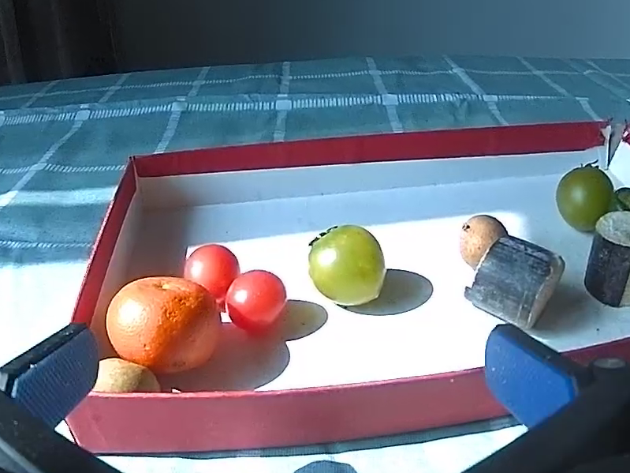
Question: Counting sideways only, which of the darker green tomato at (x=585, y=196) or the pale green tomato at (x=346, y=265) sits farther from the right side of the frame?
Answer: The pale green tomato.

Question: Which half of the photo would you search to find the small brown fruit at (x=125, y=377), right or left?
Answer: Left.

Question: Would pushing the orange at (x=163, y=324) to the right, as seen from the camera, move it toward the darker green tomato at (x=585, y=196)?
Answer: Yes.

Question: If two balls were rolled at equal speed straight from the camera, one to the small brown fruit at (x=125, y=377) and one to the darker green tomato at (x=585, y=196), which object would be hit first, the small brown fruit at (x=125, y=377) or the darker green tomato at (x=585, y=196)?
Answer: The small brown fruit.

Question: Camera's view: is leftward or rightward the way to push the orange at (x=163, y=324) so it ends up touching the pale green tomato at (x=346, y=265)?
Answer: Rightward.

